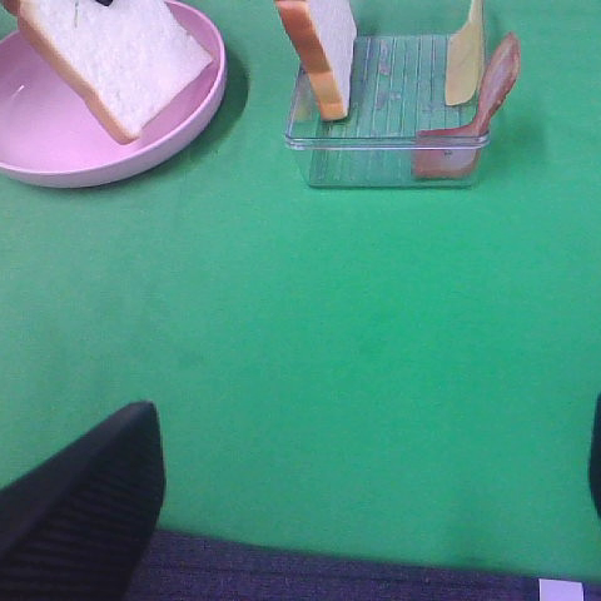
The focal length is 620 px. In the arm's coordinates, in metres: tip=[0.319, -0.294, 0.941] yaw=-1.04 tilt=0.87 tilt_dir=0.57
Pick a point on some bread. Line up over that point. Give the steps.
Bread: at (318, 25)
Where the gripper would land: (378, 551)
Error right in the image ≈ -0.036 m
Error up in the image ≈ 0.317 m
Image right, in the arm's axes = (cos(yaw), sin(yaw)) = (cos(-1.04), sin(-1.04)) = (0.506, -0.862)
Image up, in the arm's axes = (-sin(yaw), cos(yaw)) = (0.862, 0.506)
Move = error right × image right + error up × image up = -0.036 × (0.506, -0.862) + 0.317 × (0.862, 0.506) = (0.255, 0.191) m
Target = tip + move = (0.319, -0.294) + (0.255, 0.191) = (0.574, -0.103) m
Length of the move = √(0.255² + 0.191²) = 0.319 m
Lined up before the move (within 0.02 m)? 0.319 ≥ 0.02, so no
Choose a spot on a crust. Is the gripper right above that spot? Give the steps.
Crust: at (324, 93)
Where the gripper would land: (378, 551)
Error right in the image ≈ -0.036 m
Error up in the image ≈ 0.303 m
Image right, in the arm's axes = (cos(yaw), sin(yaw)) = (cos(-1.04), sin(-1.04)) = (0.506, -0.862)
Image up, in the arm's axes = (-sin(yaw), cos(yaw)) = (0.862, 0.506)
Move = error right × image right + error up × image up = -0.036 × (0.506, -0.862) + 0.303 × (0.862, 0.506) = (0.243, 0.184) m
Target = tip + move = (0.319, -0.294) + (0.243, 0.184) = (0.562, -0.110) m
Length of the move = √(0.243² + 0.184²) = 0.305 m
Lined up (within 0.02 m)? 0.305 ≥ 0.02, so no
